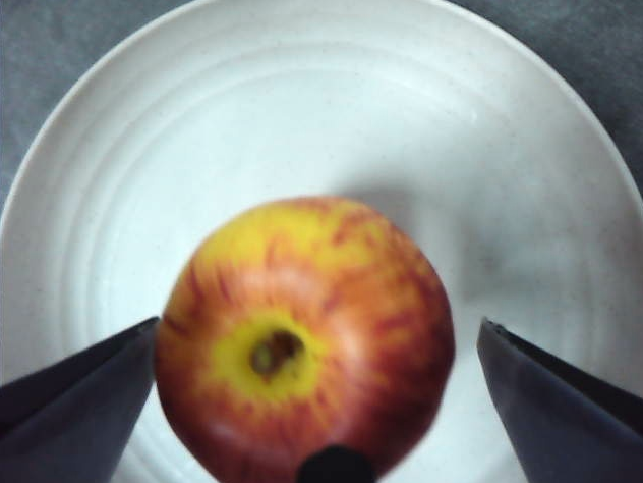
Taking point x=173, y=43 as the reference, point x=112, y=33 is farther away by 3 cm.
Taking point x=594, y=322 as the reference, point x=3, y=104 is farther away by 4 cm.
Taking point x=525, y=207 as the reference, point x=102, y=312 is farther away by 3 cm.
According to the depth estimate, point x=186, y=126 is 16 cm from the camera.
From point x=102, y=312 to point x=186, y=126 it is 7 cm.
